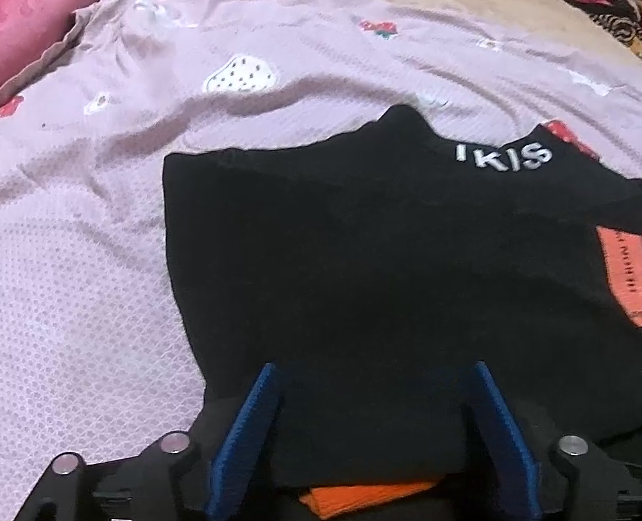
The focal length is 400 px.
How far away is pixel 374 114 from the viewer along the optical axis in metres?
0.271

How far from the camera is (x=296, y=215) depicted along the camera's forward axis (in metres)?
0.187

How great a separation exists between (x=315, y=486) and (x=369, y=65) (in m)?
0.341

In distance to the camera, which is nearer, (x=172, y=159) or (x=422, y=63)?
(x=172, y=159)

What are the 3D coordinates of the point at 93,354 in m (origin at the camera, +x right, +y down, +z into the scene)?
(-0.106, 0.041, 0.156)

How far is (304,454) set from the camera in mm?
116

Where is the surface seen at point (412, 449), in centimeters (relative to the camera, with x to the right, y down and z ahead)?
(2.9, 6.2, 11.6)

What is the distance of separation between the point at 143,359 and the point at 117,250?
2.46 inches

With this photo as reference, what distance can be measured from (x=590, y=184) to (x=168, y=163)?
0.922 ft

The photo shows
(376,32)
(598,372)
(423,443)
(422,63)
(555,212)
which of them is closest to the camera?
(423,443)

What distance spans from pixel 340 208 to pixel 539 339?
0.112 metres

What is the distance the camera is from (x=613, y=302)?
0.169 m

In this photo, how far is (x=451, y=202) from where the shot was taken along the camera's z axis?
0.208 metres

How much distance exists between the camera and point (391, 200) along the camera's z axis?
0.661 ft

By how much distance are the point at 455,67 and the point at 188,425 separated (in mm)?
399

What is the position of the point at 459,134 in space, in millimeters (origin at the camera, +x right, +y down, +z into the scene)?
(103, -97, 277)

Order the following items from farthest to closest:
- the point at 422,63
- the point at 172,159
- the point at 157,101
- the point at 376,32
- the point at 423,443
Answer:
the point at 376,32
the point at 422,63
the point at 157,101
the point at 172,159
the point at 423,443

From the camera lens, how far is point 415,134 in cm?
23.7

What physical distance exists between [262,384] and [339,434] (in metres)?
0.037

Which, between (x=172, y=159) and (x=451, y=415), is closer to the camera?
(x=451, y=415)

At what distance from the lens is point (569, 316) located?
0.161 m

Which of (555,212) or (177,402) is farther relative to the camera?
(555,212)

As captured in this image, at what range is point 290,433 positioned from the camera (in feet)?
0.397
